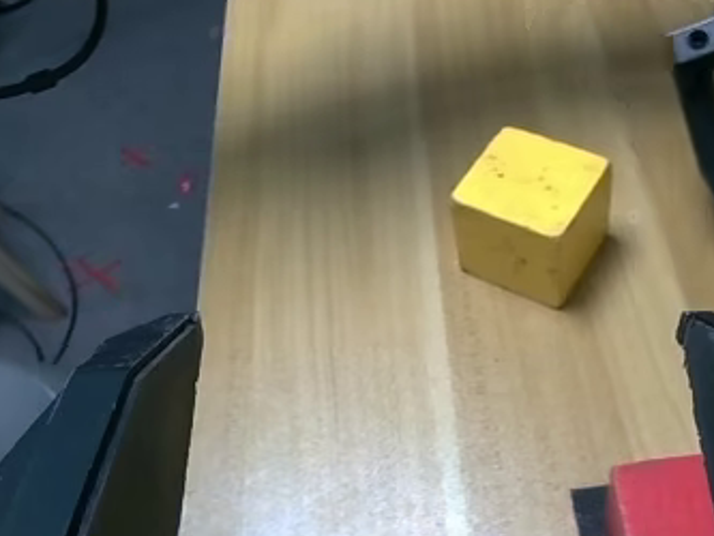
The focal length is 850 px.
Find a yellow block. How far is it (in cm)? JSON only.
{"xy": [532, 202], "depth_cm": 27.0}
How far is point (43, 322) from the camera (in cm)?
138.0
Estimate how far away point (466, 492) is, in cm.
25.6
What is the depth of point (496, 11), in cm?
39.7
